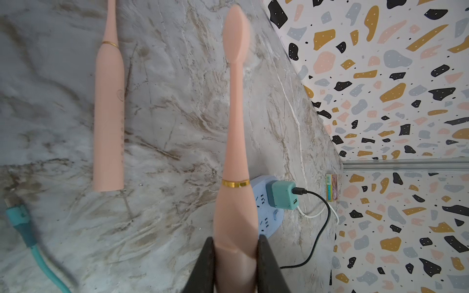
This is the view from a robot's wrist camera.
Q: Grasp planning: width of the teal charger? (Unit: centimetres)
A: Somewhere near 4.7 cm.
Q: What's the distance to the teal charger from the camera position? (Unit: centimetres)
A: 27.4 cm or so.
